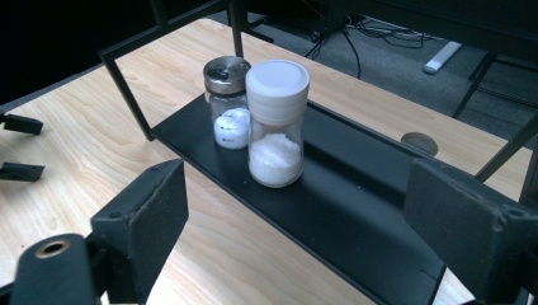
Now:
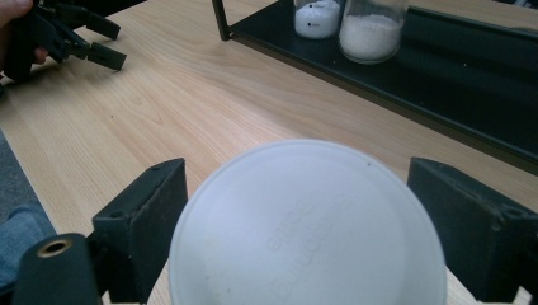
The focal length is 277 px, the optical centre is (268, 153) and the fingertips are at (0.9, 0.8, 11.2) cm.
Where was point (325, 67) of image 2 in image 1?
[234, 193]
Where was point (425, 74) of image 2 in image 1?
[323, 199]
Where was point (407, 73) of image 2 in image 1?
[308, 198]
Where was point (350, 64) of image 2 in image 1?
[259, 186]
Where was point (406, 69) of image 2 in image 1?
[308, 193]
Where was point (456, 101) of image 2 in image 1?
[344, 235]
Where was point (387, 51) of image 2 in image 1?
[290, 177]
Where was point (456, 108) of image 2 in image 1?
[342, 246]
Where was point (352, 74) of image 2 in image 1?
[259, 199]
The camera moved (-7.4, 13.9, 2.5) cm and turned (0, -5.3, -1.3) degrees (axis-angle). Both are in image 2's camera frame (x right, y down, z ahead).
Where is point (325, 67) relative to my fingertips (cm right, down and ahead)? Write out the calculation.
Match in image 1: (234, 193)
Lens distortion: small
Corrected for the turn = (234, 193) rotated by (0, 5.3, 1.3) degrees = (259, 192)
Shift in y = 192 - 67 = 125 px
Pixels from centre = 192 - 153 = 39 px
Depth = (focal length × move down - pixels from centre × move ahead) / shift = (277 × 13.9 - 39 × 2.5) / 125 = (3850.3 - 97.5) / 125 = 3752.8 / 125 = 30.0 cm
Right of the camera = (x - centre x) × depth / focal length = (325 - 268) × 30.0 / 277 = 6.2 cm
Down from the camera = (y - centre y) × depth / focal length = (67 - 153) × 30.0 / 277 = -9.3 cm
From the fingertips = (right, down, depth) - fingertips = (6.2, -9.3, 30.0) - (0.9, 0.8, 11.2) = (5.3, -10.1, 18.8) cm
Would the fingertips close on that exact spot? no
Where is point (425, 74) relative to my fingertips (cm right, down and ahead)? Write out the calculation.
Match in image 1: (323, 199)
Lens distortion: small
Corrected for the turn = (323, 199) rotated by (0, 5.3, 1.3) degrees = (349, 202)
Shift in y = 202 - 74 = 128 px
Pixels from centre = 202 - 153 = 49 px
Depth = (focal length × move down - pixels from centre × move ahead) / shift = (277 × 13.9 - 49 × 2.5) / 128 = (3850.3 - 122.5) / 128 = 3727.8 / 128 = 29.1 cm
Right of the camera ≈ 16.7 cm
Down from the camera ≈ -8.4 cm
From the fingertips = (right, down, depth) - fingertips = (16.7, -8.4, 29.1) - (0.9, 0.8, 11.2) = (15.8, -9.2, 17.9) cm
Would the fingertips close on that exact spot? no
